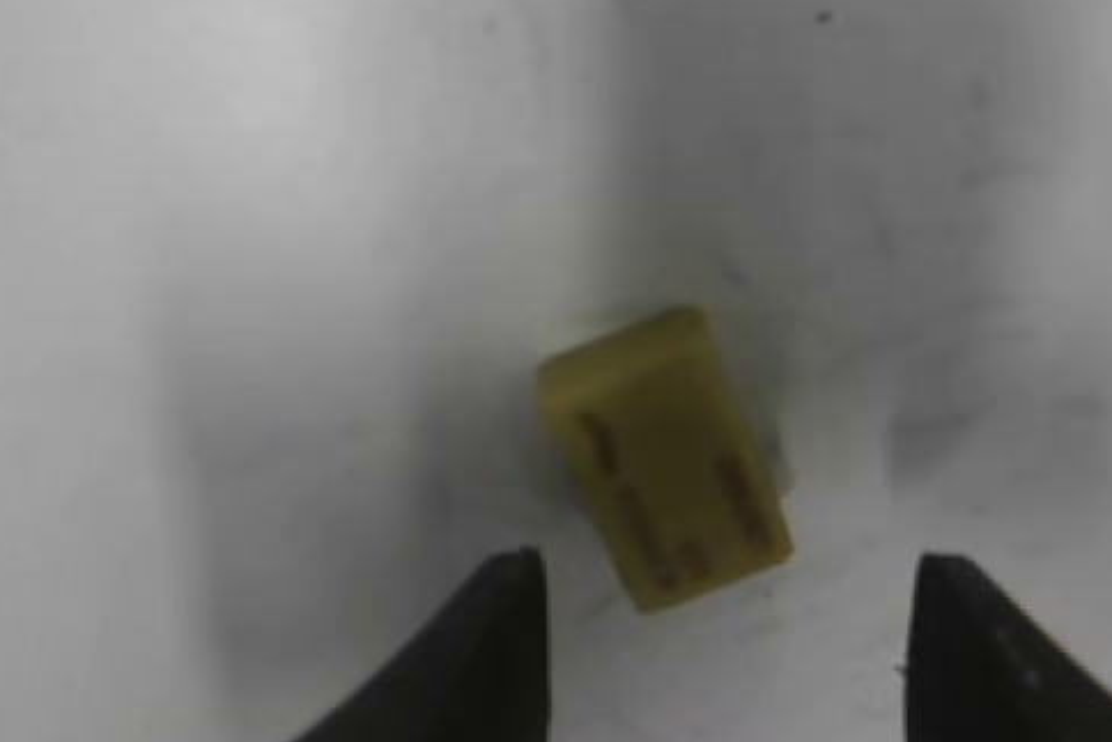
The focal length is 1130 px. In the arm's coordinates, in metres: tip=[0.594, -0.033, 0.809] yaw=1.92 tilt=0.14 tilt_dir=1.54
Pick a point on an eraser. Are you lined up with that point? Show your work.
Eraser: pixel (665, 455)
Going straight down, the gripper lands at: (700, 530)
Gap right in the image: about -0.004 m
Gap up in the image: about 0.011 m
Image right, in the arm's axes = (cos(yaw), sin(yaw)) = (cos(1.92), sin(1.92)) = (-0.342, 0.940)
Image up, in the arm's axes = (-sin(yaw), cos(yaw)) = (-0.940, -0.342)
Move = gap right * image right + gap up * image up = -0.004 * (-0.342, 0.940) + 0.011 * (-0.940, -0.342) = (-0.009, -0.008) m
New position = tip + move = (0.594, -0.033) + (-0.009, -0.008) = (0.585, -0.041) m
Length of the move = sqrt((-0.009)^2 + (-0.008)^2) = 0.012 m
Lined up (within 0.02 m)? 0.012 < 0.02, so yes
